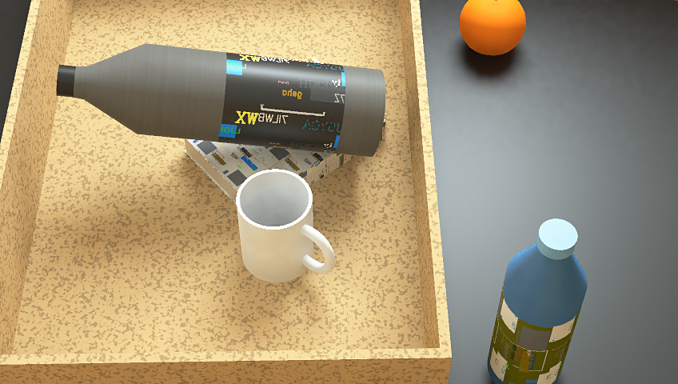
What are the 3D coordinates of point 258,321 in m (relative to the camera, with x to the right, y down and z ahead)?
(-0.076, 0.122, 1.070)

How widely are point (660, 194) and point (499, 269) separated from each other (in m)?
0.198

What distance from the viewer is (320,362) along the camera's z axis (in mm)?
916

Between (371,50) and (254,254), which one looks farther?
(371,50)

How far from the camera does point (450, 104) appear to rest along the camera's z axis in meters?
1.246

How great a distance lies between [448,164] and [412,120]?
67mm

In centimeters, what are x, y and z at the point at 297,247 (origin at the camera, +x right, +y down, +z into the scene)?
(-3.9, 5.2, 106.4)

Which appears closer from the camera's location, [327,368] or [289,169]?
[327,368]

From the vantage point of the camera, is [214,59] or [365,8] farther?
[365,8]

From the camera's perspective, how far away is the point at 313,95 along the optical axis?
42.71 inches

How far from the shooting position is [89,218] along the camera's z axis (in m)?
1.145

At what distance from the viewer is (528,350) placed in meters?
0.960

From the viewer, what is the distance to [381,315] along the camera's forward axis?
1.075m

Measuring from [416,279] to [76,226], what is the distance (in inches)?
13.57

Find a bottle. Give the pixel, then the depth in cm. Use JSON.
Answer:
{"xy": [538, 309], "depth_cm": 91.1}

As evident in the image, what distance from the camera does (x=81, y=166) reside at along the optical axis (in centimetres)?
118.7

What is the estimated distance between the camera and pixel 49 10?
121.4 cm

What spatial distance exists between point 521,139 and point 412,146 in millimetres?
130
